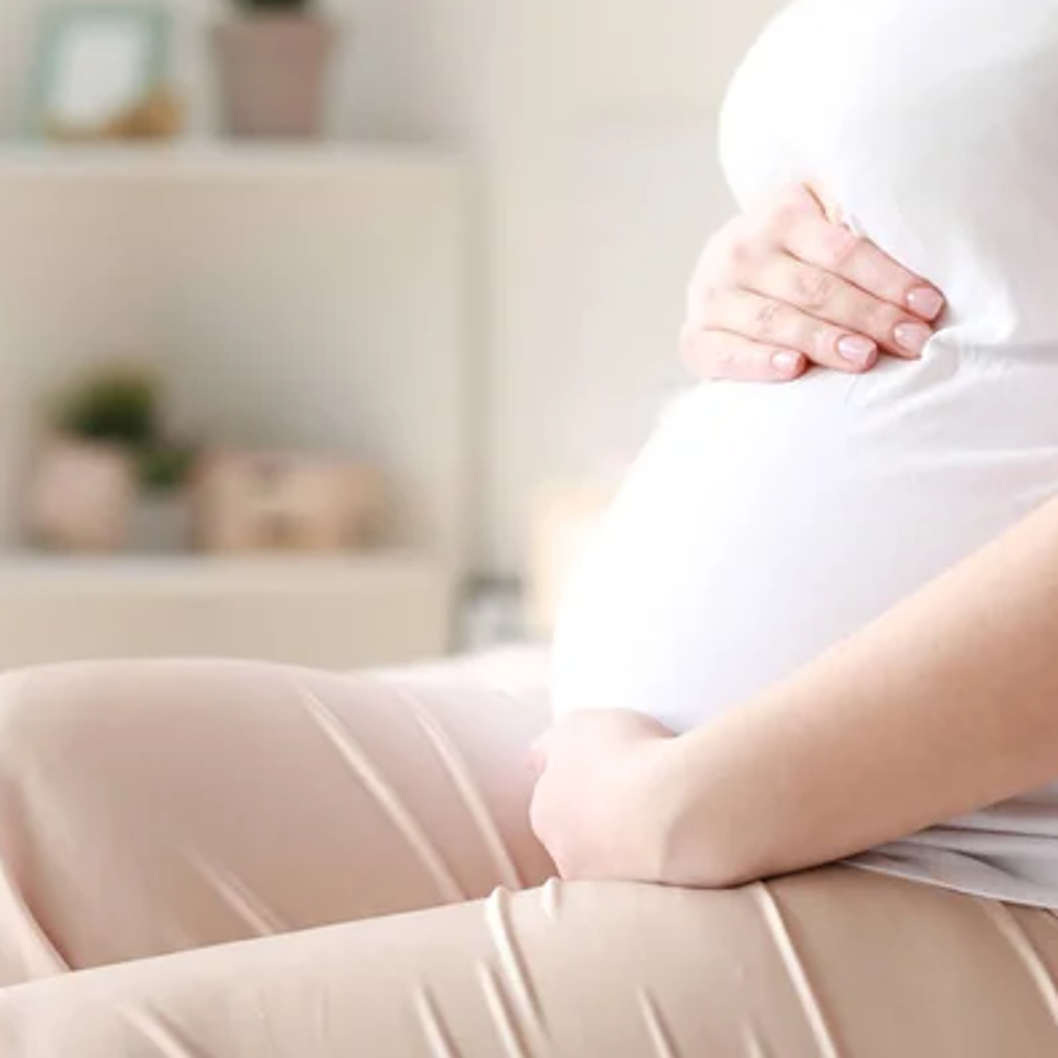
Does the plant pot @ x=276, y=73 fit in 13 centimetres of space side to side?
yes
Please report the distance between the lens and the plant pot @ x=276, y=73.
276.7 centimetres
